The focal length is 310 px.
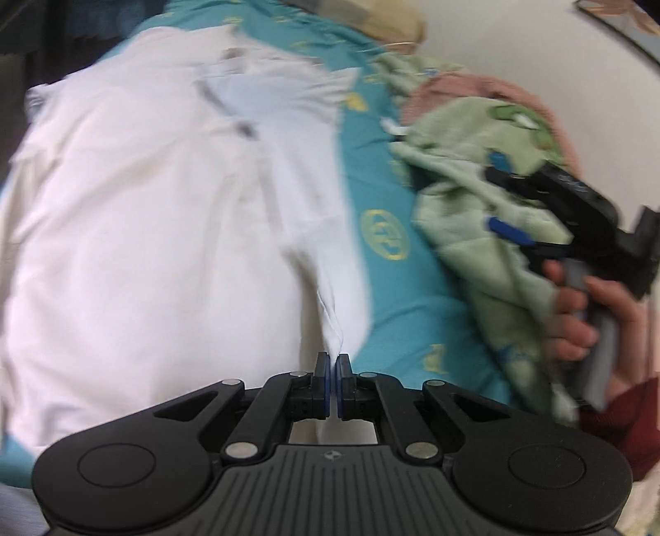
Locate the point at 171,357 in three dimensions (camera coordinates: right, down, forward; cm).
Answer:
(-11.7, 5.0, 19.8)

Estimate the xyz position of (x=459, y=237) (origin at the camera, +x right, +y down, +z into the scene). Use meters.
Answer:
(0.193, -0.077, 0.439)

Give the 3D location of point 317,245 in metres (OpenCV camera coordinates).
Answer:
(-0.015, -0.038, 0.280)

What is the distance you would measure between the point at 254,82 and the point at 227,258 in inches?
11.58

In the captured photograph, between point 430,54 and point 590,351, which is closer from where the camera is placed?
point 590,351

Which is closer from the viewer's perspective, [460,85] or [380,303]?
[380,303]

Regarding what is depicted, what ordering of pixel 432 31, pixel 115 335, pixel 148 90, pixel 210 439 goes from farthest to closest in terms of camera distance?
pixel 432 31
pixel 148 90
pixel 115 335
pixel 210 439

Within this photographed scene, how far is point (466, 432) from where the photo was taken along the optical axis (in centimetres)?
6.4

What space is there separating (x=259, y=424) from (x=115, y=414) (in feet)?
0.566

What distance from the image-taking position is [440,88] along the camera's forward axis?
0.582m

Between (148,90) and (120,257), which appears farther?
(148,90)

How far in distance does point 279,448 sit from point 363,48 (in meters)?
1.004

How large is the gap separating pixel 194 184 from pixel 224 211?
0.148 feet

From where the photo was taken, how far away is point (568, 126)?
66.1 centimetres

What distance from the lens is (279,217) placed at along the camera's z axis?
0.274 m

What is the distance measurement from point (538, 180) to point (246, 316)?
28.4cm

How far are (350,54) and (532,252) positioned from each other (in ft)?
2.321

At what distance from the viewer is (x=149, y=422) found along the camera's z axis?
63mm

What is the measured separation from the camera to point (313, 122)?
0.366 meters

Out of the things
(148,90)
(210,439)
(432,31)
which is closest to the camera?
(210,439)

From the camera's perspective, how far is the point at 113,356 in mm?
175

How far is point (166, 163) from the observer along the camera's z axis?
0.248m

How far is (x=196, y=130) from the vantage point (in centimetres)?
28.2
